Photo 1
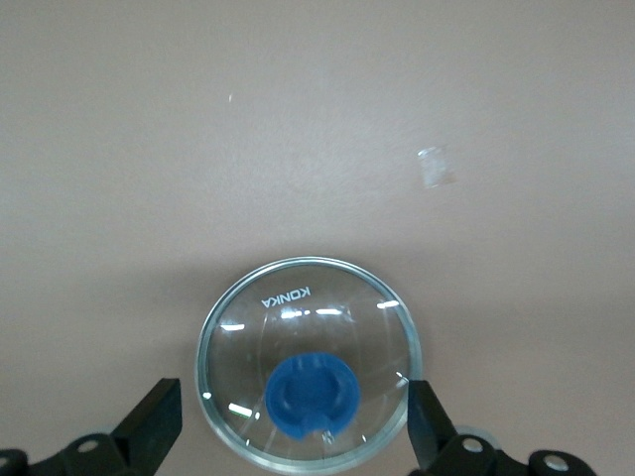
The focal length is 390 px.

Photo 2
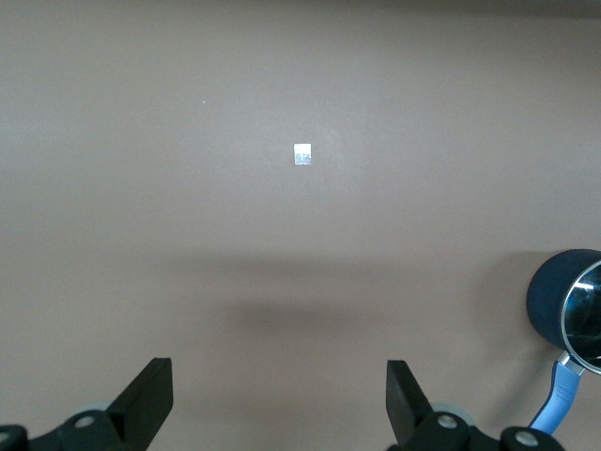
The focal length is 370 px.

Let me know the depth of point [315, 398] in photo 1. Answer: Close to 24.6 cm.
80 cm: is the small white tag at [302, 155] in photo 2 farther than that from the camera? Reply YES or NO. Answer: NO
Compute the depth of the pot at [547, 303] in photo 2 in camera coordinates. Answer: It's about 51.2 cm away.
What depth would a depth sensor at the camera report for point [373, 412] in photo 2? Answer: It's 58.4 cm away.
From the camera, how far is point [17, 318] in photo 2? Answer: Depth: 56.3 cm.
